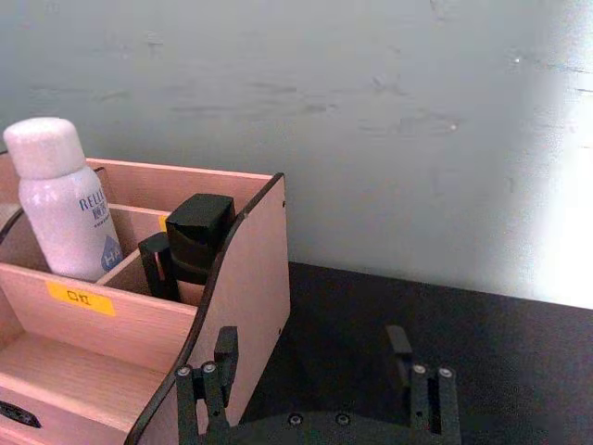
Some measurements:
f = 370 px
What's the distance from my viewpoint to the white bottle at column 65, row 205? 21.0 centimeters.
